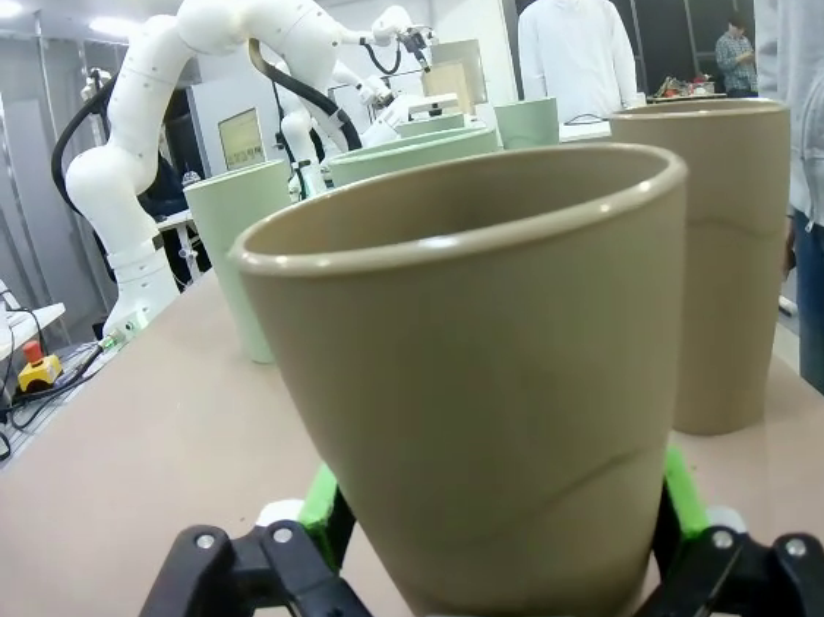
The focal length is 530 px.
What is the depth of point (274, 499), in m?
0.263
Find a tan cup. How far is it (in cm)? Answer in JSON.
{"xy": [470, 316], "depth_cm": 6.1}
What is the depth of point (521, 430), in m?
0.068
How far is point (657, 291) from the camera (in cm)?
6.9
